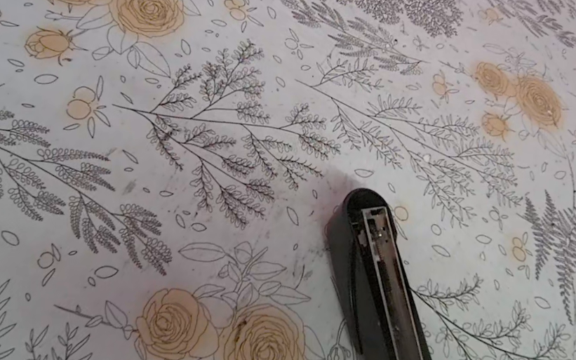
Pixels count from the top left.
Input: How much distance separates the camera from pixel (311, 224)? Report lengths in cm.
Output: 24.7 cm
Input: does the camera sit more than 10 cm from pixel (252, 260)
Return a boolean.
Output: True
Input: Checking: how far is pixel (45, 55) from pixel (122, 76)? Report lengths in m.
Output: 0.037 m
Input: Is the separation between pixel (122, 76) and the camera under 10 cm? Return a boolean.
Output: False
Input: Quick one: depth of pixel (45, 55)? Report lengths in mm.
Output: 238 mm
